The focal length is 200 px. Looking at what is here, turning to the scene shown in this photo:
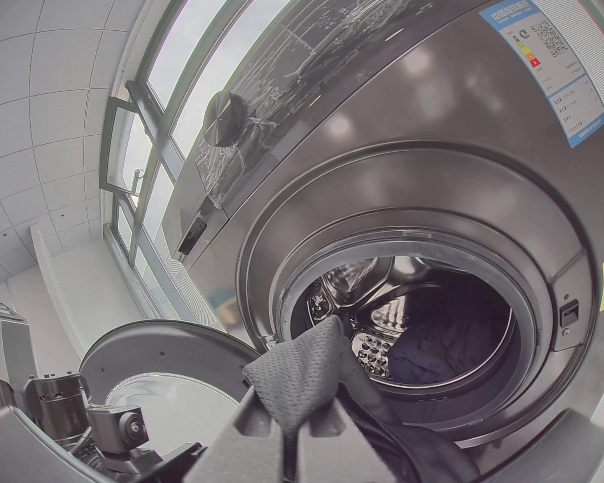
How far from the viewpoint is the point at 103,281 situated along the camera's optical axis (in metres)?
2.49

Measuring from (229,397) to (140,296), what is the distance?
3760mm

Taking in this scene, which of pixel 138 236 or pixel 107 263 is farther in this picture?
pixel 107 263

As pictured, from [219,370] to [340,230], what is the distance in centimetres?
27.6

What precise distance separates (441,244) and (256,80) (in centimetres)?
21.3

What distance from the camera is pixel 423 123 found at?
11.8 cm

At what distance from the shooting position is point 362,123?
137mm

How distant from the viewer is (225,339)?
0.29 metres

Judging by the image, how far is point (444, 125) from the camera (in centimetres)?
11.1

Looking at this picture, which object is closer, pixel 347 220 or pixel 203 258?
pixel 347 220

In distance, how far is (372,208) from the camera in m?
0.16

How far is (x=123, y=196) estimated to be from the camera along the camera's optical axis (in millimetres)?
2247

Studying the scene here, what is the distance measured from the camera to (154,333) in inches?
9.69

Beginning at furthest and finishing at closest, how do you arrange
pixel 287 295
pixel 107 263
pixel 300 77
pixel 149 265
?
pixel 107 263
pixel 149 265
pixel 287 295
pixel 300 77

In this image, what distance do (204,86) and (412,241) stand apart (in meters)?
1.60

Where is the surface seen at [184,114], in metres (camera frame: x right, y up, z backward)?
(-0.891, 1.012, -1.270)

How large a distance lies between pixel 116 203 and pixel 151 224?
139.2cm

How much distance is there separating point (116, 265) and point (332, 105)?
4382 mm

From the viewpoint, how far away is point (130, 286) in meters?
2.79

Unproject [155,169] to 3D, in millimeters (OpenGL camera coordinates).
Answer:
(-1425, 734, -1632)

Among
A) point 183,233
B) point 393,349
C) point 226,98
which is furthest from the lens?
point 393,349

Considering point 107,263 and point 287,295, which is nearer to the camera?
point 287,295

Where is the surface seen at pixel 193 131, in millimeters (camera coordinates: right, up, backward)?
(-789, 835, -1278)
